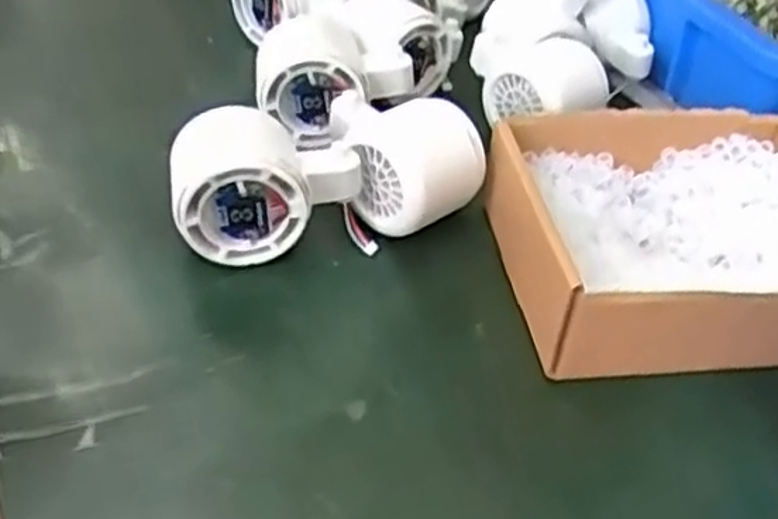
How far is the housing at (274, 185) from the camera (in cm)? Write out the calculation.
Endpoints: (169, 183), (361, 183)
Real size ≈ 8.9 cm
Apparent size = 361 - 169 = 192 px
Focal length ≈ 920 px
Distance = focal length * real size / apparent size = 920 * 8.9 / 192 = 42.6 cm
